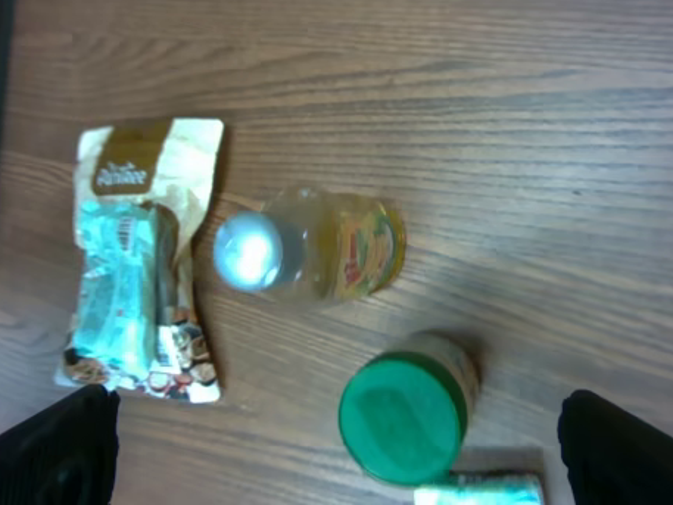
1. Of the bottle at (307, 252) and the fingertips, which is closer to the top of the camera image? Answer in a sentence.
The bottle at (307, 252) is closer to the top edge than the fingertips.
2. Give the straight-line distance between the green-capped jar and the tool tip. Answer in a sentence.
The distance separating the green-capped jar from the fingertips is 15.7 cm.
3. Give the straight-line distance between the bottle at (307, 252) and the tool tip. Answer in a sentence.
The distance separating the bottle at (307, 252) from the fingertips is 11.7 cm.
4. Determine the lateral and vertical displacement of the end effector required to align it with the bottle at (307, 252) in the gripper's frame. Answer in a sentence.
The sideways and vertical offset from the gripper's axis to the bottle at (307, 252) is 2.0 cm to the left and 2.0 cm down.
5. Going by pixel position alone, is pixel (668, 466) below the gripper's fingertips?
Yes.
